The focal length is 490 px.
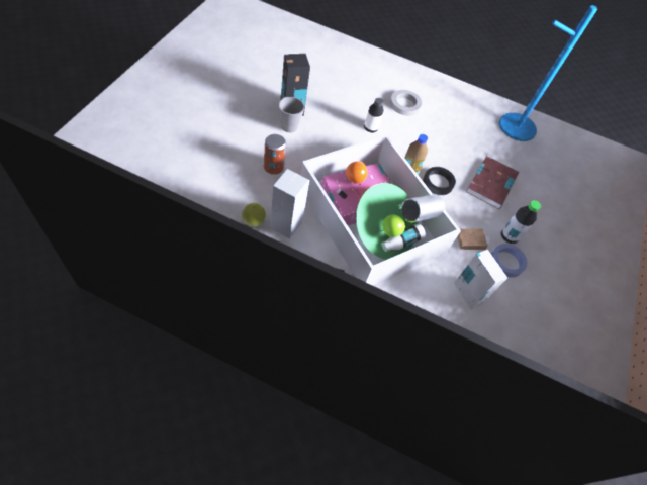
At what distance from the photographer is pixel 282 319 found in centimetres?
140.3

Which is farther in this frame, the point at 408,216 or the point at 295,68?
the point at 295,68

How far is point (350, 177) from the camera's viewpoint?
58.31 inches

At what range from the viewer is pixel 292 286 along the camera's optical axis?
1.22m

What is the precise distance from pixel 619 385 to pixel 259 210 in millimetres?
1099

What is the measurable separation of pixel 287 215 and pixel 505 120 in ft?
3.25

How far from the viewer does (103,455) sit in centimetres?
174.7

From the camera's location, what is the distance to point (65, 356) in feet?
6.27

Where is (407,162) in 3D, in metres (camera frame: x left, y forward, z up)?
(-0.271, 1.584, 0.258)

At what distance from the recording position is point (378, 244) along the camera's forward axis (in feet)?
4.73

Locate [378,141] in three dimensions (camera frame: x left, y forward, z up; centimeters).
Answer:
(-17.6, 157.2, 32.1)

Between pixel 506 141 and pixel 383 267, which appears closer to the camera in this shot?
pixel 383 267

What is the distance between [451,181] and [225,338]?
95.2 cm

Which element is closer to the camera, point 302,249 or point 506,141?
point 302,249

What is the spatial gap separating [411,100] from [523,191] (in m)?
0.53

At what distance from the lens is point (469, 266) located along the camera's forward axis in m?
1.35

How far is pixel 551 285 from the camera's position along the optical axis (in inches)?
58.79
